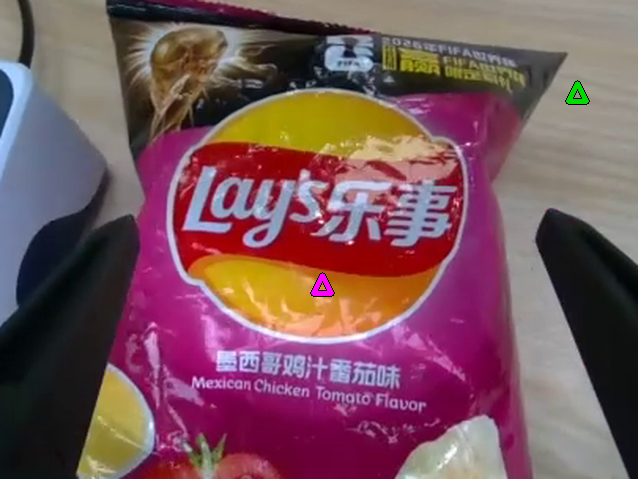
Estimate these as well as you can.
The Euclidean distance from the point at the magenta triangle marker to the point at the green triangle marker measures 20 cm.
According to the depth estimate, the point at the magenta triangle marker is 15 cm from the camera.
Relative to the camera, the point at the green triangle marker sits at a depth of 27 cm.
